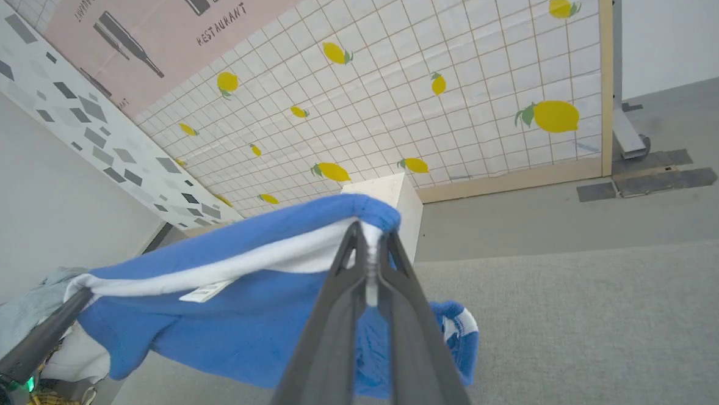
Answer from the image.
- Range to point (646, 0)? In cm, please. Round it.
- Approx. 56 cm
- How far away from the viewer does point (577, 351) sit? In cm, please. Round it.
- Approx. 22 cm
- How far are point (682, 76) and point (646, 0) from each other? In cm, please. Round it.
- Approx. 21 cm
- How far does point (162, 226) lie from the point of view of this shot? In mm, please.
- Approx. 1889 mm
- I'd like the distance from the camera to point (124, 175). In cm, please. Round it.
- Approx. 127 cm
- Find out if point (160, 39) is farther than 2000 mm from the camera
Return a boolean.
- False
